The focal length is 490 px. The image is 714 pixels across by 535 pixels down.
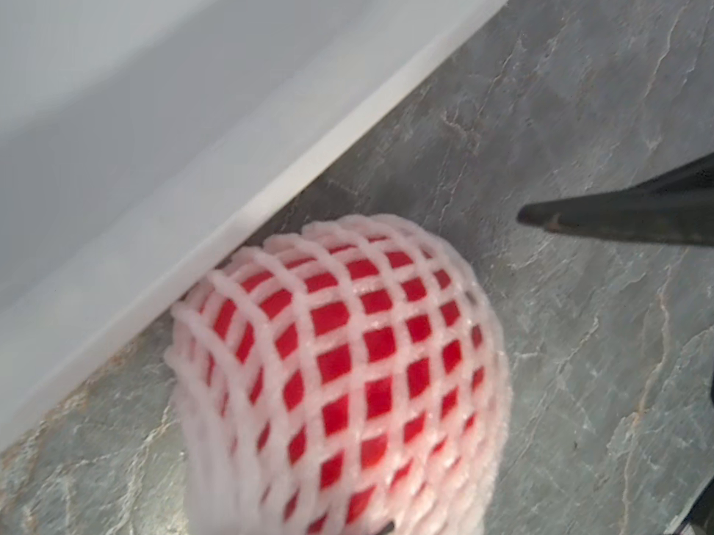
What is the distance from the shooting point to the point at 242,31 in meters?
0.168

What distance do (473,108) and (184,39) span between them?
0.385 ft

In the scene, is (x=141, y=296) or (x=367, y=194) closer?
(x=141, y=296)

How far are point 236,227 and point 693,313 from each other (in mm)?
291

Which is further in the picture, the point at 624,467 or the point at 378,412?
the point at 624,467

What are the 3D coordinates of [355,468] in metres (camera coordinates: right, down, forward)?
(0.000, 0.034, 0.088)

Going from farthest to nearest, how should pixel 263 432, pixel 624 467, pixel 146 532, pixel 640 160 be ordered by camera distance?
pixel 624 467 → pixel 640 160 → pixel 146 532 → pixel 263 432

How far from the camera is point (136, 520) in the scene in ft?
0.566

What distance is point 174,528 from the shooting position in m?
0.178

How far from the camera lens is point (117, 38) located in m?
0.153

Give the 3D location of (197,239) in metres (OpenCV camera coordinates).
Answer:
(-0.034, -0.005, 0.107)

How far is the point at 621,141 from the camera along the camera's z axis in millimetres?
253

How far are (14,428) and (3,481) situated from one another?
80 mm

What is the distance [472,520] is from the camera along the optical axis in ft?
0.345

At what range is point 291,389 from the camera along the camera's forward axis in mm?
92

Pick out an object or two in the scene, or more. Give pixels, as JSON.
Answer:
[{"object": "white foam net", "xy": [345, 376]}]

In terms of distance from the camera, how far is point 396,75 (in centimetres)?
12.3

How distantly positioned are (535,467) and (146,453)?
18.9cm
